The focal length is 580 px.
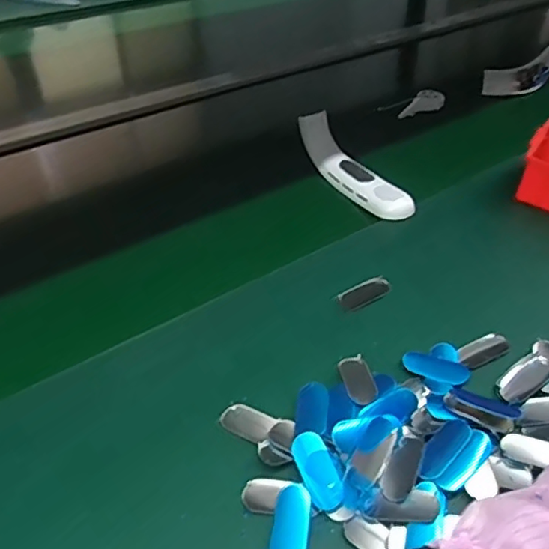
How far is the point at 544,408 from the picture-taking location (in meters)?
0.469

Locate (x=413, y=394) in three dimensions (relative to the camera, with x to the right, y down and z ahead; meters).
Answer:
(0.117, 0.101, 0.481)

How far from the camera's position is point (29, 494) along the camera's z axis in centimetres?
44.9

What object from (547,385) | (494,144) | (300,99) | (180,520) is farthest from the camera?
(300,99)

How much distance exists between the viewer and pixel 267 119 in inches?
84.56

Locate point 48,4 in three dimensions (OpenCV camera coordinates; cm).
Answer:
(-42.6, -51.4, 113.7)

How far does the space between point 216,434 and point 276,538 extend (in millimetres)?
95

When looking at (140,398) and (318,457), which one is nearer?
(318,457)

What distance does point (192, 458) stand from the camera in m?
0.462

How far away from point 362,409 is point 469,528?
0.546 ft

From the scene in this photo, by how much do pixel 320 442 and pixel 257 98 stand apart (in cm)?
182.6

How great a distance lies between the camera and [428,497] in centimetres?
42.1

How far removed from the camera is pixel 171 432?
0.477m

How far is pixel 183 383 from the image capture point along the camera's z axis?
50.0cm

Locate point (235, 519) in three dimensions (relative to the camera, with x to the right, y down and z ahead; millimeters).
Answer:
(-27, 175, 425)

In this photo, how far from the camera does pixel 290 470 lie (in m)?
0.446

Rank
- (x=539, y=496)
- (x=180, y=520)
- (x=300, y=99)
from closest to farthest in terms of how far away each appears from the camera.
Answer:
(x=539, y=496), (x=180, y=520), (x=300, y=99)

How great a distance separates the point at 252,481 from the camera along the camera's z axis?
17.28 inches

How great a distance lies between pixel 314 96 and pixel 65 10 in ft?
3.085

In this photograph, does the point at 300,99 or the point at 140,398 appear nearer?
the point at 140,398

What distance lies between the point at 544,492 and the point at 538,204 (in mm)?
458

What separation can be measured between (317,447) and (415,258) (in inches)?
12.30

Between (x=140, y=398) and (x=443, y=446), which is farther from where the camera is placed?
(x=140, y=398)
